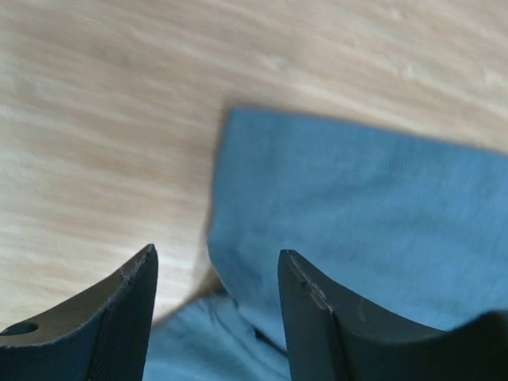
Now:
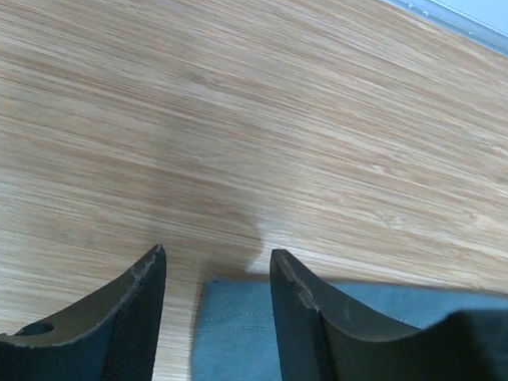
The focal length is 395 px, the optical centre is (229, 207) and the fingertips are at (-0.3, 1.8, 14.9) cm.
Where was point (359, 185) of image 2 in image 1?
[375, 28]
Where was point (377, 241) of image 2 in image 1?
[387, 87]
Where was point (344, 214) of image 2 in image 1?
[358, 56]
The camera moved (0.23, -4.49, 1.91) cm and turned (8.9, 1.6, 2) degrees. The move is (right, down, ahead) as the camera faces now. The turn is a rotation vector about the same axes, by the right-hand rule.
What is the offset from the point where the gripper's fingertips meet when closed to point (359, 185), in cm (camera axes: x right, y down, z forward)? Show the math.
In image 1: (375, 28)
Lens distortion: small
Corrected for the turn = (375, 28) rotated by (-8.9, -1.6, -2) degrees = (350, 95)
Parallax in y = 95 - 185 = -90 px
Pixels from centre = 95 - 207 = -112 px
Depth = (focal length * move down - pixels from centre * move ahead) / parallax = (395 * (-4.49) - (-112) * 1.91) / (-90) = (-1773.55 - (-213.92)) / (-90) = -1559.63 / (-90) = 17.3 cm
Right of the camera = (x - centre x) * depth / focal length = (359 - 229) * 17.3 / 395 = 5.7 cm
Down from the camera = (y - centre y) * depth / focal length = (185 - 207) * 17.3 / 395 = -1.0 cm
Offset = (right, down, depth) - fingertips = (5.7, -1.0, 17.3) - (-0.3, 1.8, 14.9) = (6.0, -2.8, 2.4) cm
Between the fingers? no
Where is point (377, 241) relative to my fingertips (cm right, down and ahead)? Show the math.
In image 1: (387, 87)
Lens distortion: small
Corrected for the turn = (387, 87) rotated by (-8.9, -1.6, -2) degrees = (366, 147)
Parallax in y = 147 - 241 = -94 px
Pixels from centre = 147 - 207 = -60 px
Depth = (focal length * move down - pixels from centre * move ahead) / parallax = (395 * (-4.49) - (-60) * 1.91) / (-94) = (-1773.55 - (-114.6)) / (-94) = -1658.95 / (-94) = 17.6 cm
Right of the camera = (x - centre x) * depth / focal length = (377 - 229) * 17.6 / 395 = 6.6 cm
Down from the camera = (y - centre y) * depth / focal length = (241 - 207) * 17.6 / 395 = 1.5 cm
Offset = (right, down, depth) - fingertips = (6.6, 1.5, 17.6) - (-0.3, 1.8, 14.9) = (6.9, -0.3, 2.7) cm
Between the fingers? no
